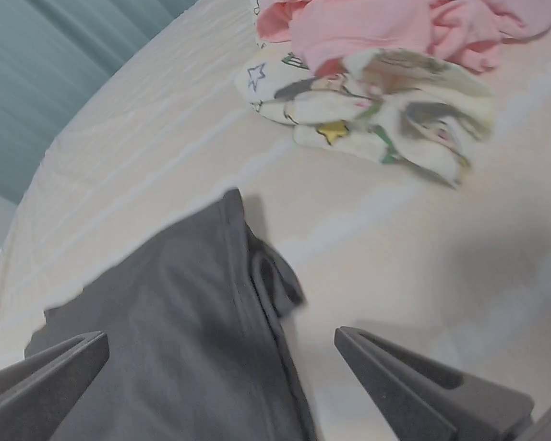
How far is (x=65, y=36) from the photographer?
2.664ft

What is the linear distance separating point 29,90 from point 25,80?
73 mm

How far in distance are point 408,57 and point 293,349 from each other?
15.1 cm

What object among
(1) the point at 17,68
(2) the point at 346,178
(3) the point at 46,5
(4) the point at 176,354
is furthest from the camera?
(1) the point at 17,68

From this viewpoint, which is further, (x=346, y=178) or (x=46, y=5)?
(x=46, y=5)

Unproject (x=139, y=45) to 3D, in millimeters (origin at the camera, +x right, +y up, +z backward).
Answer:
(-697, 972, -1041)

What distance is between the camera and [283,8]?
0.18 metres

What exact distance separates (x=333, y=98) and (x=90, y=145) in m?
0.56

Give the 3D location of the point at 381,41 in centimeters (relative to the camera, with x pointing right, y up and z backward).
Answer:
(6.6, 10.0, -12.2)

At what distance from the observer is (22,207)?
65.9cm

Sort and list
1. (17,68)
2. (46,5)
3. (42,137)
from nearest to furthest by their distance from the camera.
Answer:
(46,5), (17,68), (42,137)

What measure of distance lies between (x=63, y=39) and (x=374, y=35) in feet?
5.29

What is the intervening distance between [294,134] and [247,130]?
0.06m

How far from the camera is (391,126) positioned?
116 mm

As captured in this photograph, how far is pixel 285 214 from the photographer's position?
0.509ft

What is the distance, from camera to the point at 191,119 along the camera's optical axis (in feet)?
0.88

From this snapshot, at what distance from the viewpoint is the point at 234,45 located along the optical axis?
317mm

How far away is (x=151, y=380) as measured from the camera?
0.395ft

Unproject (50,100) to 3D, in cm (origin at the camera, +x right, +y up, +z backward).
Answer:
(-135.6, 76.7, -103.3)

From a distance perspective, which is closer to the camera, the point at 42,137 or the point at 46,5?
the point at 46,5

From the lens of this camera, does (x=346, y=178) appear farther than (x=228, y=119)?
No

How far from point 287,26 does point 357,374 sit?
0.823 feet

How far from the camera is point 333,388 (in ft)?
0.34
